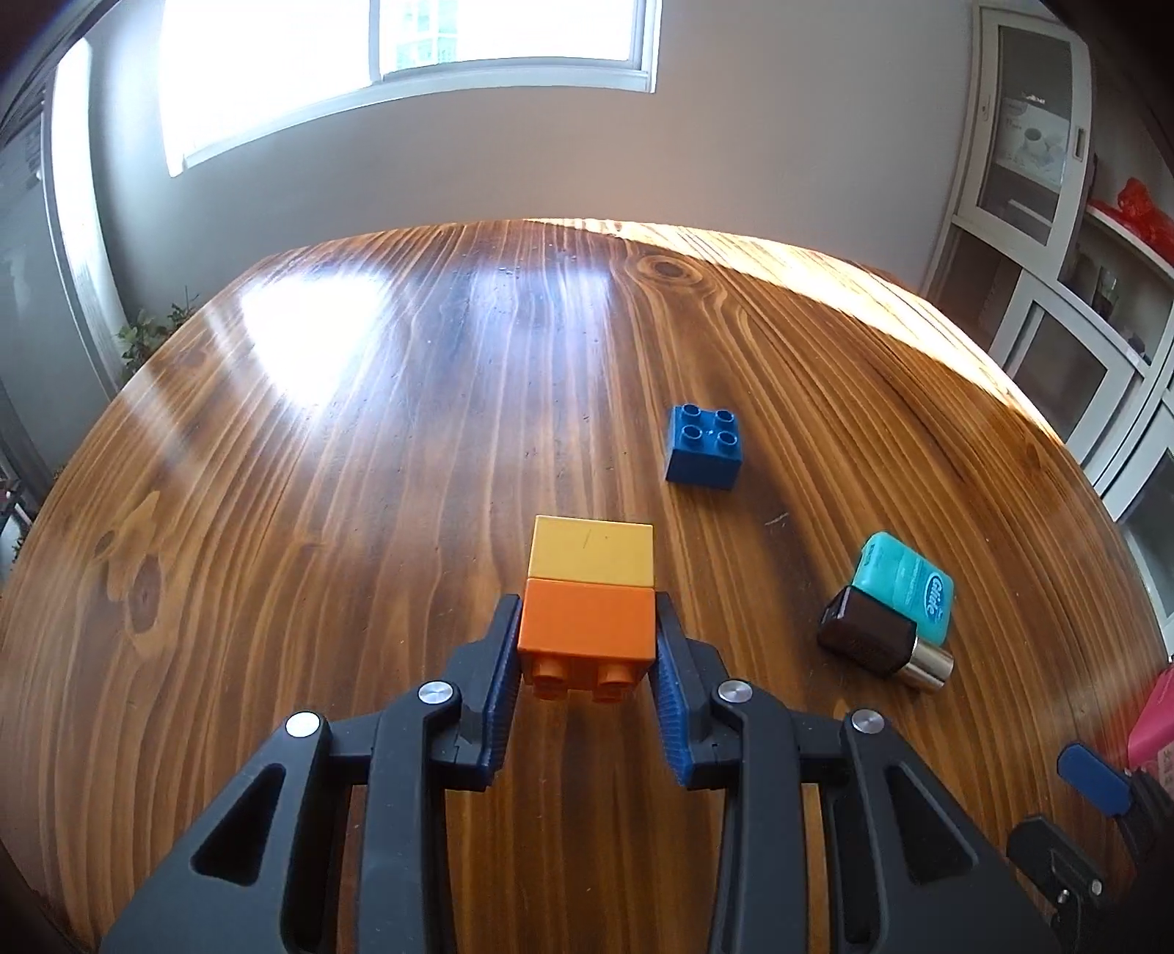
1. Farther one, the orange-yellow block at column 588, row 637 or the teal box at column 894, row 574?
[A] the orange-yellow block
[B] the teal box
B
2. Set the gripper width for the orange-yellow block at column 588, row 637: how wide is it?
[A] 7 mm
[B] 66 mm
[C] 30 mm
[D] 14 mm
C
